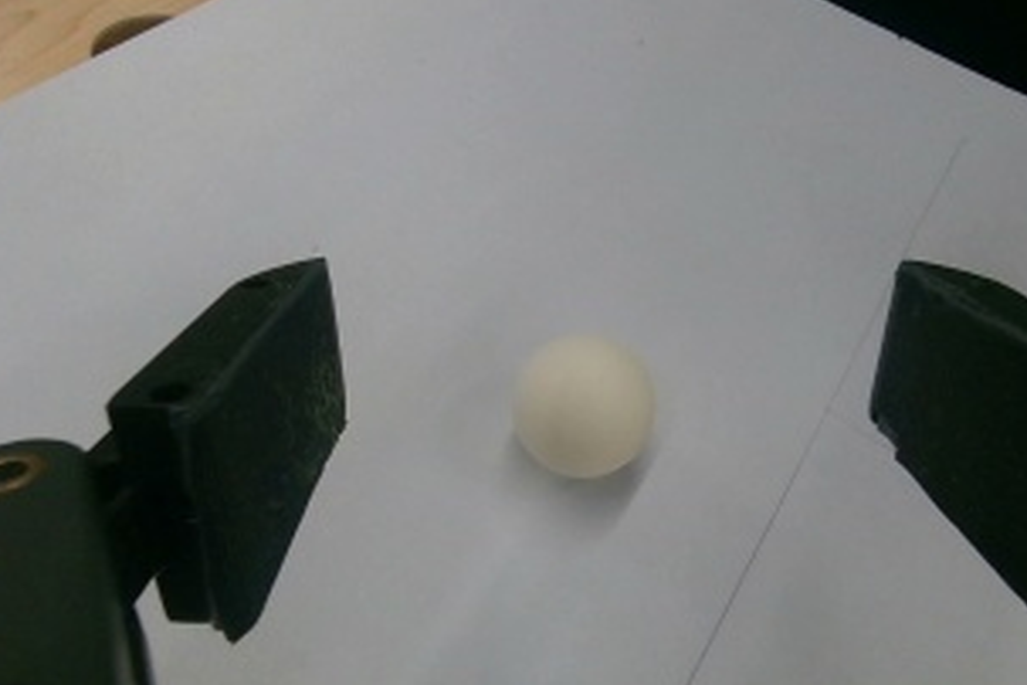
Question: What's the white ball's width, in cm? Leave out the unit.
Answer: 3.6

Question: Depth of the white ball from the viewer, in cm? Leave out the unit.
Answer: 19.0

